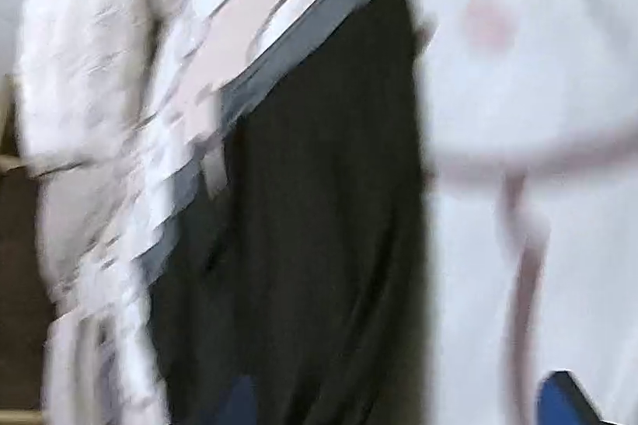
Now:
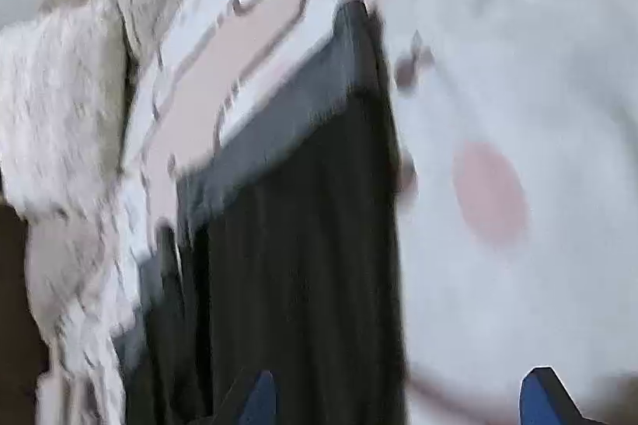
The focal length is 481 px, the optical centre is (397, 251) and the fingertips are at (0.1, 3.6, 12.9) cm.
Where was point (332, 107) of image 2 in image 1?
[364, 0]
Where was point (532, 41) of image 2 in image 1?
out of view
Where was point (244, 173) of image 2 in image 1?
[283, 68]
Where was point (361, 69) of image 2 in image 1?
out of view
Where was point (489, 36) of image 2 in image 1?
out of view
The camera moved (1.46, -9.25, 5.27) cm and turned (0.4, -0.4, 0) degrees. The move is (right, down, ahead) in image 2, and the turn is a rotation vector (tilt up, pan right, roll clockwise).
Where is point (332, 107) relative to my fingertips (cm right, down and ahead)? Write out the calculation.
Same point in image 1: (364, 0)
Lens distortion: too large to triangulate
Estimated depth ≈ 24.4 cm
Right of the camera ≈ -3.4 cm
Down from the camera ≈ -7.6 cm
From the fingertips = (right, down, depth) - fingertips = (-3.4, -7.6, 24.4) - (0.1, 3.6, 12.9) = (-3.5, -11.2, 11.5) cm
Between the fingers? no
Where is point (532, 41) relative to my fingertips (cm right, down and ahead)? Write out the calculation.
Same point in image 1: out of view, so can't triangulate
Estimated depth ≈ 16.0 cm
Right of the camera ≈ 5.0 cm
Down from the camera ≈ -7.7 cm
From the fingertips = (right, down, depth) - fingertips = (5.0, -7.7, 16.0) - (0.1, 3.6, 12.9) = (4.9, -11.3, 3.1) cm
Between the fingers? no
